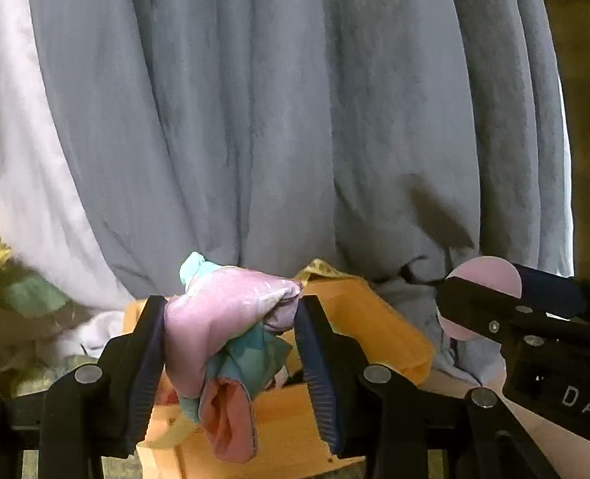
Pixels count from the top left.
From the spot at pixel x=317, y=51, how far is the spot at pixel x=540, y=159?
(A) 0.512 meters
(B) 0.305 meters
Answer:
(B)
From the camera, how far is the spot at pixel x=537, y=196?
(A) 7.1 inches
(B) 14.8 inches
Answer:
(B)
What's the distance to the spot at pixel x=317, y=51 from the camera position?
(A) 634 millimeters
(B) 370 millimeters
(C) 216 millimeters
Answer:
(B)
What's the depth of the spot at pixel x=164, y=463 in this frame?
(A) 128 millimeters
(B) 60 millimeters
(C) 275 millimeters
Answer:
(C)
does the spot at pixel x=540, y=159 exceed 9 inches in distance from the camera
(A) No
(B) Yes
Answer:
(B)
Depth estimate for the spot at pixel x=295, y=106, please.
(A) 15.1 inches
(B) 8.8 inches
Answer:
(A)
